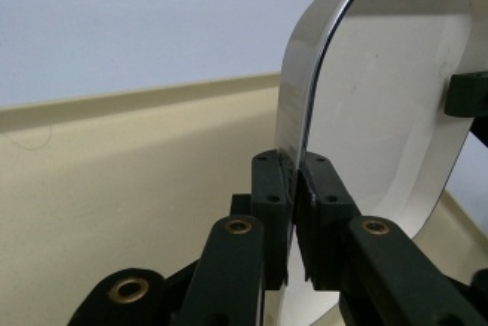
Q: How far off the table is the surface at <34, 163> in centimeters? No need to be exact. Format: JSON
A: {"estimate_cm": 0}
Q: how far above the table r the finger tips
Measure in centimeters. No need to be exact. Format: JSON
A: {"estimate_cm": 9}
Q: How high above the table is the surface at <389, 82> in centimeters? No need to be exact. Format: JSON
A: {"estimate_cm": 10}
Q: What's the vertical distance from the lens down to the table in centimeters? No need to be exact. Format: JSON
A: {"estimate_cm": 17}
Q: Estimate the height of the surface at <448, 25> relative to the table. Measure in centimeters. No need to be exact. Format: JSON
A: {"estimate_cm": 13}
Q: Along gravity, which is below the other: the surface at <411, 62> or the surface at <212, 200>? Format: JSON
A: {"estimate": "surface at <212, 200>"}
